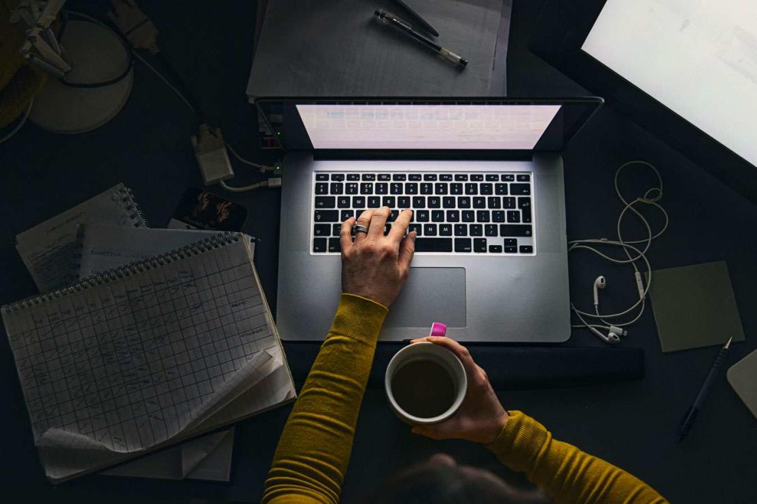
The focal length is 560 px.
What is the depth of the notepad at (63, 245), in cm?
81.0
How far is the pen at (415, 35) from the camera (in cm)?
80.0
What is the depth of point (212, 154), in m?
0.844
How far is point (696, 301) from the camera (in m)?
0.806
